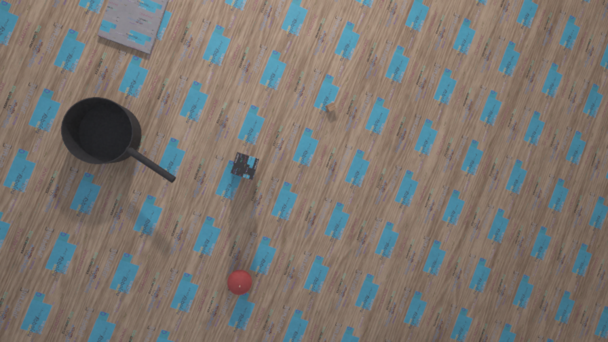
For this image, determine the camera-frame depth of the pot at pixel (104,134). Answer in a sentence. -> The camera is 124 cm from the pot at pixel (104,134).
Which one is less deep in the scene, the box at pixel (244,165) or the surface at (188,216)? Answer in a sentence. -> The nearer one is the box at pixel (244,165).
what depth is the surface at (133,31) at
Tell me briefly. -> Roughly 124 cm from the viewpoint.
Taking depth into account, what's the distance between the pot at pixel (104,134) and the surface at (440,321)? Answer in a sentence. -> It comes to 139 cm.
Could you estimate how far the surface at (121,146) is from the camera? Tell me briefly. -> Estimated at 125 cm.
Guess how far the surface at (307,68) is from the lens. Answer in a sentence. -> It's 135 cm away.
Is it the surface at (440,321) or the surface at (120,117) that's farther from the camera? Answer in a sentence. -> The farther one is the surface at (440,321).
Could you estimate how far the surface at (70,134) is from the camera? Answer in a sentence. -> I'd estimate 117 cm.
